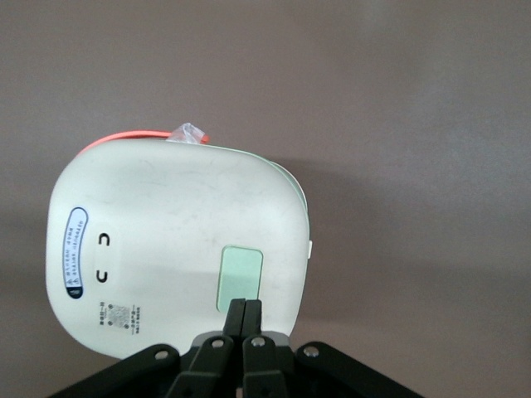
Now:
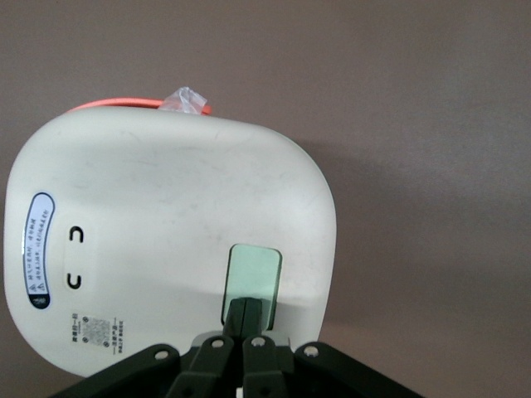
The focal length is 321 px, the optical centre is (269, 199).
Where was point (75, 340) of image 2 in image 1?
[101, 323]
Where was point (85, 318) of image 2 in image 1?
[110, 306]
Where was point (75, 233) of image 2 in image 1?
[103, 238]
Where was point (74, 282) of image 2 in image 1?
[102, 277]
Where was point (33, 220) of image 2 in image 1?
[71, 229]
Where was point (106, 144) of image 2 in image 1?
[127, 169]
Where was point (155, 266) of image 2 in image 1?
[165, 263]
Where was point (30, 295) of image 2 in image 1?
[67, 288]
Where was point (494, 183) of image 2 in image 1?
[460, 193]
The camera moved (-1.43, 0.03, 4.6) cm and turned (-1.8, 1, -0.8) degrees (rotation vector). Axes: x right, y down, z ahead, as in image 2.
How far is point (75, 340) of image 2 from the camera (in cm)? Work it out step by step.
Same point in image 1: (101, 323)
Lens distortion: small
Without the rotation = (101, 323) rotated by (1.8, -1, 0.8) degrees = (94, 310)
Disparity in y = 310 − 340 = -30 px
Pixels from centre = 310 − 199 = 111 px
Depth = (focal length × move down − pixels from centre × move ahead) / disparity = (321 × 0.03 − 111 × 4.6) / (-30) = (9.63 − 510.6) / (-30) = -500.97 / (-30) = 16.7 cm
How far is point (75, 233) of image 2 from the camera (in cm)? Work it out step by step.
Same point in image 1: (103, 238)
Lens distortion: small
Without the rotation = (103, 238) rotated by (1.8, -1, 0.8) degrees = (96, 226)
Disparity in x = 96 − 75 = 21 px
Pixels from centre = 96 − 269 = -173 px
Depth = (focal length × move right − pixels from centre × move ahead) / disparity = (321 × (-1.43) − (-173) × 4.6) / 21 = (-459.03 − (-795.8)) / 21 = 336.77 / 21 = 16.0 cm
